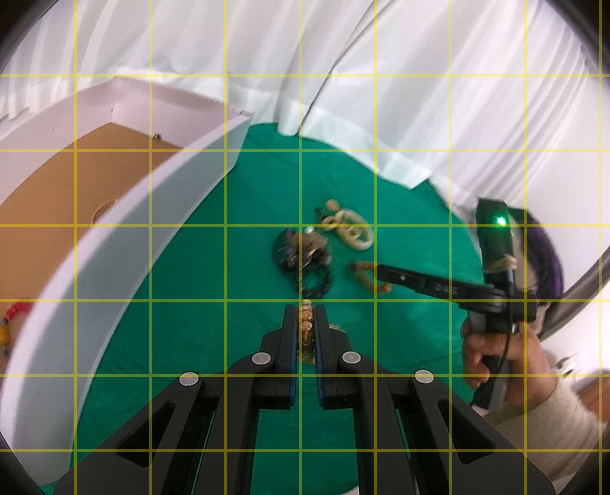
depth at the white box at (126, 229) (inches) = 5.1
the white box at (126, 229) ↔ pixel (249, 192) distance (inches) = 9.3
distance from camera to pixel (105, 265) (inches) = 4.5
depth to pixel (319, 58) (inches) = 15.6
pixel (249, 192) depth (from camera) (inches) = 13.7
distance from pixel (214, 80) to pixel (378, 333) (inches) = 24.4
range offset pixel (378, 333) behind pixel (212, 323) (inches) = 3.2
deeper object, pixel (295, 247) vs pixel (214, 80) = pixel (214, 80)
